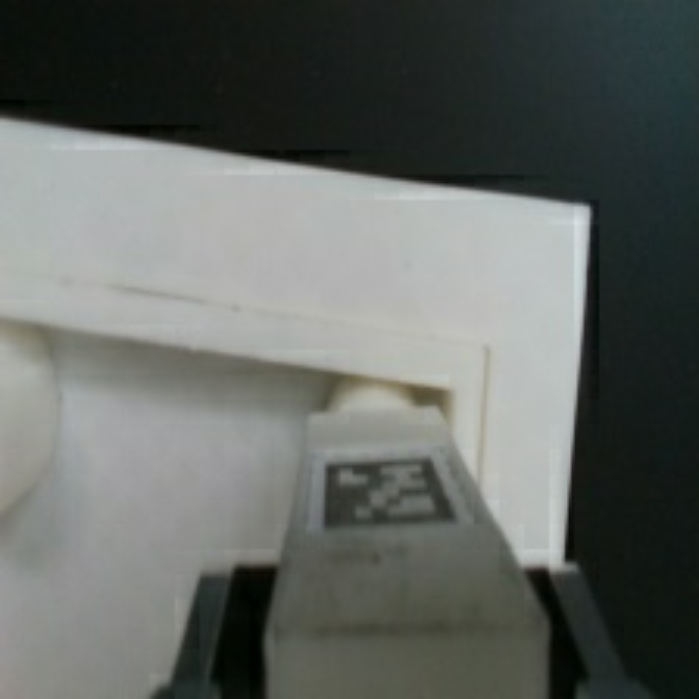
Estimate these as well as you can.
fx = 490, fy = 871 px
Camera distance of pixel 95,191?
It's 12.3 centimeters away.

Camera distance of pixel 157,341?
It's 12.5 centimeters away.

Camera distance of pixel 550,188?
It's 14.3 centimeters away.

Camera distance of pixel 419,341?
It's 12.0 centimeters away.

Camera distance of pixel 244,82?
It's 14.6 centimeters away.

Camera distance of pixel 391,301?
It's 12.0 centimeters away.

